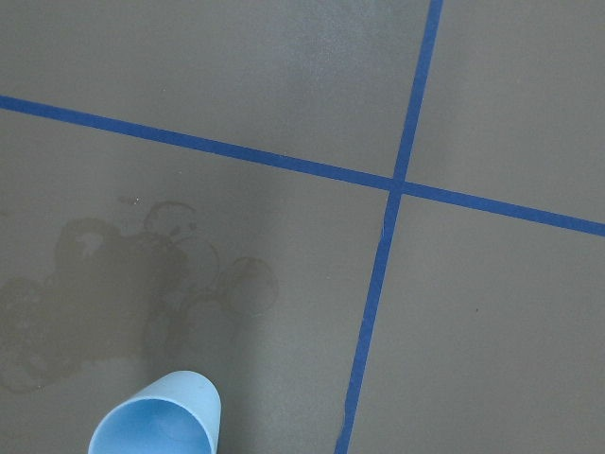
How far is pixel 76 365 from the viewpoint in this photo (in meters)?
0.341

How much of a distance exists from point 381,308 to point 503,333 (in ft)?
0.328

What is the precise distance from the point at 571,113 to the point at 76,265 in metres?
0.412

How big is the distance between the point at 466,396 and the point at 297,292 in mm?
159

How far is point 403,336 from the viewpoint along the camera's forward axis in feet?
1.136

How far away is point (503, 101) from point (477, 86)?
2.4cm

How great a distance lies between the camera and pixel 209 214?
0.344 metres

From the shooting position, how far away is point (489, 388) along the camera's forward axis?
13.69 inches

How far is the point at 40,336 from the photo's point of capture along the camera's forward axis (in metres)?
0.341

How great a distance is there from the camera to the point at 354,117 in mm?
346

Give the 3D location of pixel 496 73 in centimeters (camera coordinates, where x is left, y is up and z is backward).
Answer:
(-15.5, 12.2, -34.8)

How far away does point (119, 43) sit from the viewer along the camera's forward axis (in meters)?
0.343

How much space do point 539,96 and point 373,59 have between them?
0.446ft

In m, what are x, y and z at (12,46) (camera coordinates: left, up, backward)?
(0.228, 0.141, -0.342)

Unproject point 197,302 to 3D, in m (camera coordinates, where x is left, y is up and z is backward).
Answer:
(0.083, -0.060, -0.343)

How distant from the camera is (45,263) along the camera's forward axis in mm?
341

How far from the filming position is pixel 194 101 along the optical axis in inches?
13.53

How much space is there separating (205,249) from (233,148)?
0.269ft
